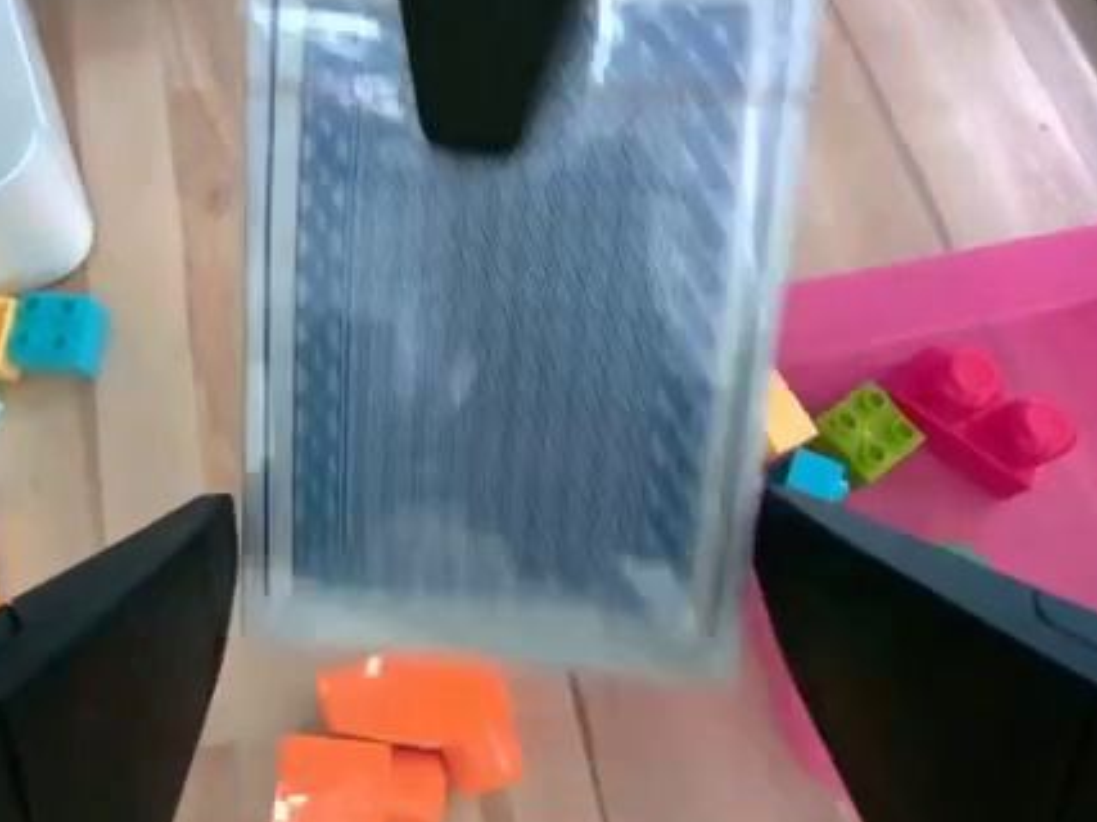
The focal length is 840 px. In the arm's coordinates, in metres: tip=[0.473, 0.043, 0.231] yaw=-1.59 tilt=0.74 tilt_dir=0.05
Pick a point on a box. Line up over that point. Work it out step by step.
Box: at (502, 324)
Going straight down, the gripper lands at: (517, 542)
Gap right in the picture ≈ -0.001 m
Gap up in the picture ≈ 0.022 m
Picture right, in the arm's axes = (cos(yaw), sin(yaw)) = (cos(-1.59), sin(-1.59)) = (-0.019, -1.000)
Picture up, in the arm's axes = (-sin(yaw), cos(yaw)) = (1.000, -0.019)
Move = gap right * picture right + gap up * picture up = -0.001 * (-0.019, -1.000) + 0.022 * (1.000, -0.019) = (0.022, 0.001) m
New position = tip + move = (0.473, 0.043) + (0.022, 0.001) = (0.495, 0.044) m
Length of the move = sqrt(0.022^2 + 0.001^2) = 0.022 m
Lined up before moving (within 0.02 m)? 0.022 >= 0.02, so no
